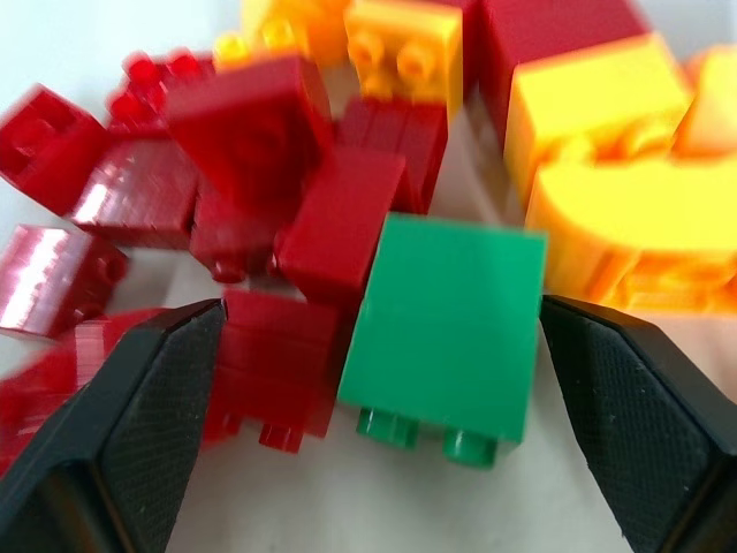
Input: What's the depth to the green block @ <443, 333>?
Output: Approx. 8.1 cm.
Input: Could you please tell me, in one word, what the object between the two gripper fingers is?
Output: Block
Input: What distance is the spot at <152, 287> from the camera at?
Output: Approx. 12.7 cm.
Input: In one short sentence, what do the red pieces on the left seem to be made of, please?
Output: They seem to be made of hard, shiny plastic.
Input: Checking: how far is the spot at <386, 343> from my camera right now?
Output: Approx. 8.3 cm.
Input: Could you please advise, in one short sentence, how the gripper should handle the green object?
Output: Please grip it gently by its two opposite flat sides and lift it straight up.
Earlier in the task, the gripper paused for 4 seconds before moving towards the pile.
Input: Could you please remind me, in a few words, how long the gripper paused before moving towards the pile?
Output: It paused for 4 seconds.
